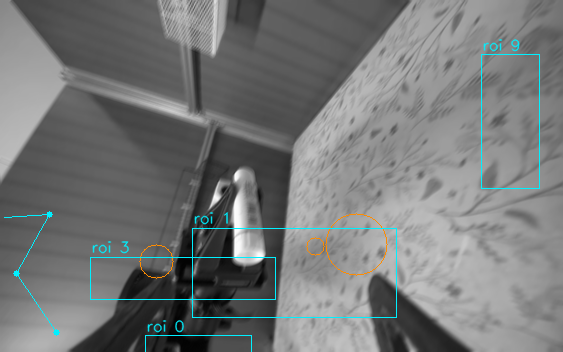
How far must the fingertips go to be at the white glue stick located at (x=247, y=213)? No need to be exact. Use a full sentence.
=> The gap between the jaw tips and the white glue stick located at (x=247, y=213) is about 8 cm.
